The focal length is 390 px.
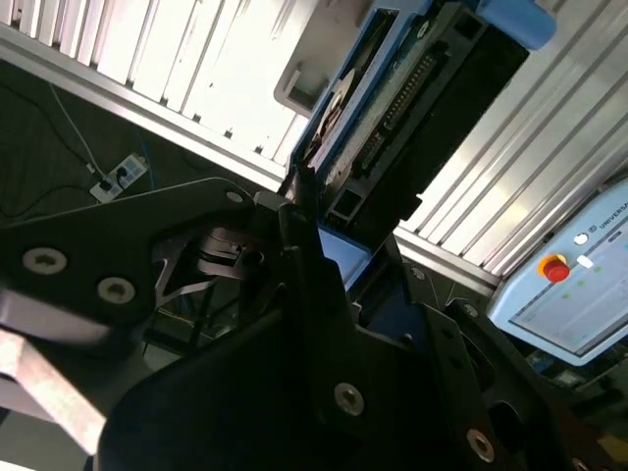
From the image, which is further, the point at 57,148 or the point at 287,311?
the point at 57,148

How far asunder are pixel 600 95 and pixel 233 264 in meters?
0.511

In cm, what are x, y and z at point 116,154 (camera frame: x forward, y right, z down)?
(132.4, -67.0, -27.1)

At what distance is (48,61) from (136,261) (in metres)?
0.467

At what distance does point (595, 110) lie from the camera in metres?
0.449

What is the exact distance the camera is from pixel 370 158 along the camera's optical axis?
4.49 inches

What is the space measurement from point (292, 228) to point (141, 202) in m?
0.038

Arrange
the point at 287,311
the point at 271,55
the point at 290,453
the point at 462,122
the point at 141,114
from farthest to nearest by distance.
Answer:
the point at 141,114 → the point at 271,55 → the point at 462,122 → the point at 287,311 → the point at 290,453

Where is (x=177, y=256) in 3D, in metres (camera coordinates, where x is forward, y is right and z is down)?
(0.095, -0.033, 0.006)

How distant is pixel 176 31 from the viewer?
1.325 feet

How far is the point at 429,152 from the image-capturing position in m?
0.110

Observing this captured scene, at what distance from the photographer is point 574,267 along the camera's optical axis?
0.526m

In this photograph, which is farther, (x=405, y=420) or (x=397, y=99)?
(x=397, y=99)

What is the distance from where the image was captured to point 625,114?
1.479 feet

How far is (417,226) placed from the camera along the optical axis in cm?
53.2

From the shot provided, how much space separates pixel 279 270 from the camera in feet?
0.306

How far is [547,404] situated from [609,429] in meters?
2.789

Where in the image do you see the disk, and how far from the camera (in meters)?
[392, 109], 0.108 meters
